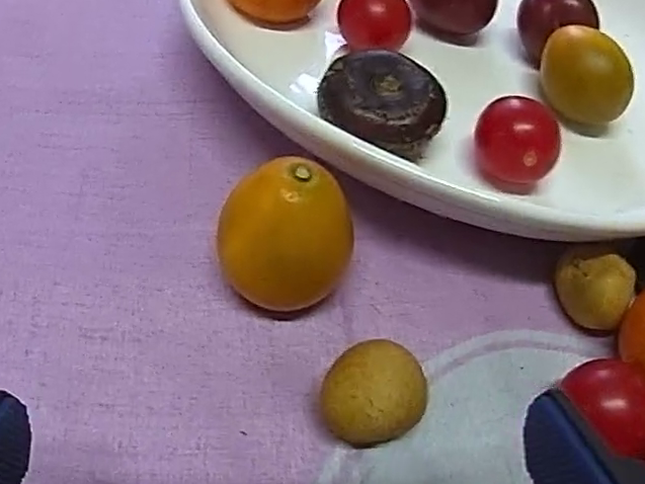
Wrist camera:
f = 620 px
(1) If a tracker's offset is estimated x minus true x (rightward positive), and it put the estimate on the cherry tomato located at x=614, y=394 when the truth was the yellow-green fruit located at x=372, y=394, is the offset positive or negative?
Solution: Positive.
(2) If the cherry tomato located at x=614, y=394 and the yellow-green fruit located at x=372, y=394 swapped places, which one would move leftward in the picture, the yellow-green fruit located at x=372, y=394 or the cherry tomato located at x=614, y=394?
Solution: The cherry tomato.
